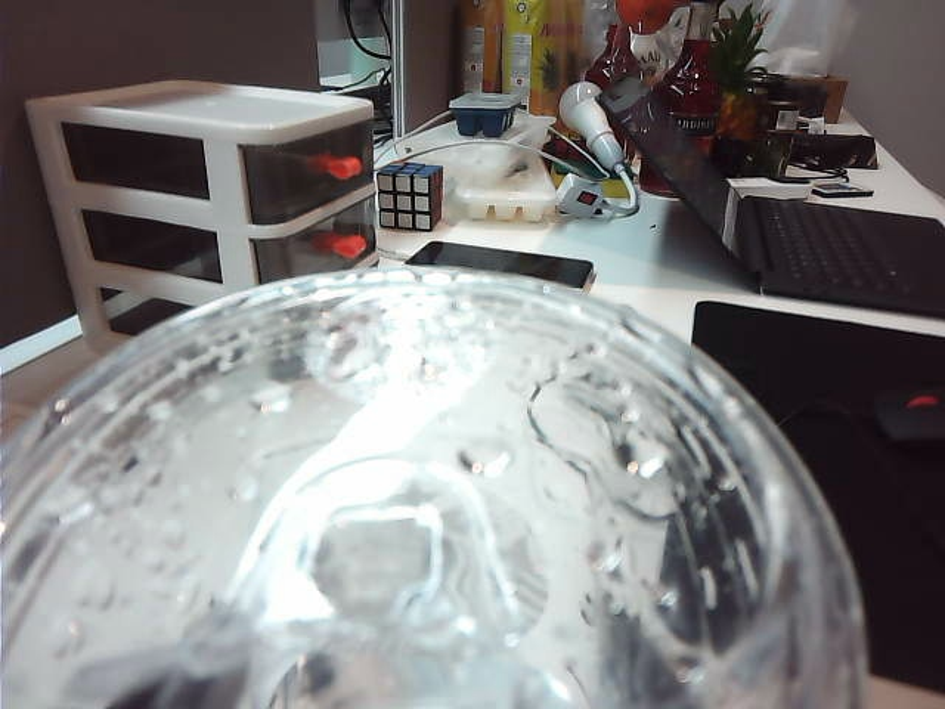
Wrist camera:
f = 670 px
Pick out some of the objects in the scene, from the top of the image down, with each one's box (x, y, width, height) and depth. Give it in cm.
red glass bottle: [639, 0, 82, 196], 83.5 cm
pineapple: [710, 3, 58, 139], 89.7 cm
red glass bottle: [583, 24, 59, 138], 97.9 cm
black laptop: [598, 78, 347, 238], 65.6 cm
white plastic drawer unit: [27, 81, 350, 266], 37.6 cm
white light bulb: [558, 81, 67, 89], 87.3 cm
blue plastic container: [449, 93, 71, 44], 75.6 cm
rubik's cube: [377, 162, 66, 68], 69.1 cm
black smartphone: [812, 183, 62, 15], 90.7 cm
black smartphone: [406, 241, 188, 49], 58.8 cm
black mouse pad: [693, 301, 252, 392], 44.6 cm
black computer mouse: [874, 387, 71, 58], 38.4 cm

